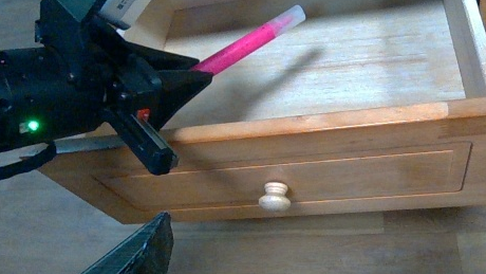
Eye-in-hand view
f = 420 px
After a 0.2 m push forward along its pointing axis, is the end effector still shy of the marker located at [254, 42]? Yes or no?

yes

Looking at the image, how far left or right of the fingertips is the marker located at [254, 42] in meters?

left by 0.050 m

